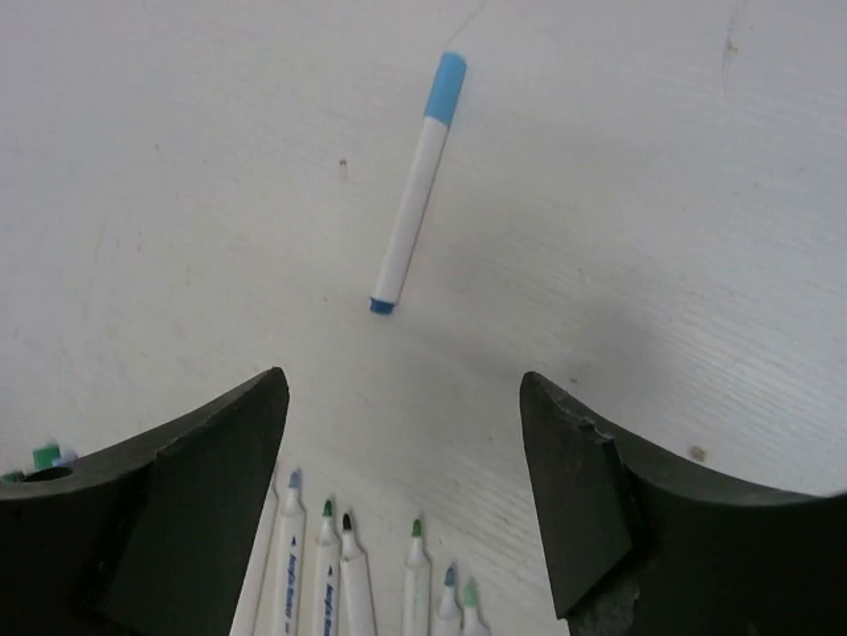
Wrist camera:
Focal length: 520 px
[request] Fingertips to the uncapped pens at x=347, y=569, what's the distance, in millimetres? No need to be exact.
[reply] 142 mm
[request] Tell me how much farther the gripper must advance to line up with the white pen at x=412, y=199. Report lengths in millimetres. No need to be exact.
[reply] 120 mm
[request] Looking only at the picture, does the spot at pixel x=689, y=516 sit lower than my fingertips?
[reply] yes
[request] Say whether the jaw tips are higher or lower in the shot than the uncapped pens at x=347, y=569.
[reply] higher
